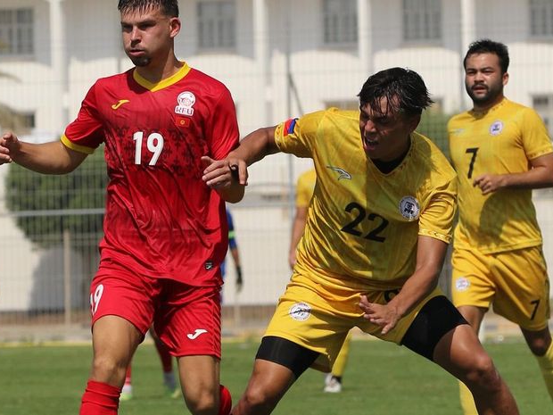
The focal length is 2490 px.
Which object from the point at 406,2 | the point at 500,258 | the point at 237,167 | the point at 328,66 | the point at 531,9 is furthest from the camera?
the point at 406,2

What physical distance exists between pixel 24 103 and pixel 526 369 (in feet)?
53.4

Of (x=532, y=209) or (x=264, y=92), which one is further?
(x=264, y=92)

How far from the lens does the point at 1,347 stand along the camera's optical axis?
38.3 metres

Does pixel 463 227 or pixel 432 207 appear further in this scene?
pixel 463 227

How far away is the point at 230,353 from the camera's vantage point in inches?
1307

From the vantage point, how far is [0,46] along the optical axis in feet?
158

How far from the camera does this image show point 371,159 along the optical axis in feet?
42.1

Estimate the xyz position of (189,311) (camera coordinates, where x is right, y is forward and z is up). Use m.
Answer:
(-0.47, 13.38, -0.56)

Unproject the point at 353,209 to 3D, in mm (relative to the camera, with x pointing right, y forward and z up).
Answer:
(406, 13092, -9)

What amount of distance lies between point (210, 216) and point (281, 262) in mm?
28328

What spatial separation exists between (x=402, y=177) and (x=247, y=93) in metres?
28.7

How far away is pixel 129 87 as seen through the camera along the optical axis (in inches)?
534

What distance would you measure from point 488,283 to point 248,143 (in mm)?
4911

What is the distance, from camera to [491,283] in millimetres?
17572

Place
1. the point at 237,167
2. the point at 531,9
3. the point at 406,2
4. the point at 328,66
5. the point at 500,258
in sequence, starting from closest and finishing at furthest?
the point at 237,167, the point at 500,258, the point at 328,66, the point at 531,9, the point at 406,2

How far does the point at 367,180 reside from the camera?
13.0m

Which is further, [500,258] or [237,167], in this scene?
[500,258]

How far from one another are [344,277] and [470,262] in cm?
449

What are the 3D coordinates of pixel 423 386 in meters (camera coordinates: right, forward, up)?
(1.40, 23.81, -1.71)

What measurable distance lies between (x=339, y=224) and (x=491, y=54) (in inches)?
192

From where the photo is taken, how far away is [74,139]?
551 inches

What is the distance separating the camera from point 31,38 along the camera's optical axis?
50.5 m
